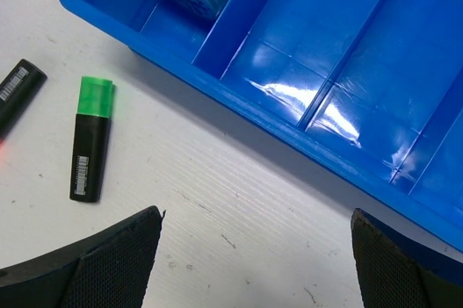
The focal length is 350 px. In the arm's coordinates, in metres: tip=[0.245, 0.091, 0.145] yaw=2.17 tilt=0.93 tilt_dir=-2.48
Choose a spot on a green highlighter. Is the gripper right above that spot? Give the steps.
Green highlighter: pixel (97, 90)
Spot straight below the gripper: (276, 204)
Error right in the image ≈ -0.149 m
Error up in the image ≈ 0.093 m
Image right, in the arm's axes = (cos(yaw), sin(yaw)) = (cos(2.17), sin(2.17)) = (-0.564, 0.826)
Image up, in the arm's axes = (-sin(yaw), cos(yaw)) = (-0.826, -0.564)
Move = error right · image right + error up · image up = -0.149 · (-0.564, 0.826) + 0.093 · (-0.826, -0.564) = (0.007, -0.176) m
New position = tip + move = (0.245, 0.091) + (0.007, -0.176) = (0.252, -0.085) m
Distance to move = √(0.007² + (-0.176)²) = 0.176 m
Lined up (within 0.02 m)? 0.176 ≥ 0.02, so no
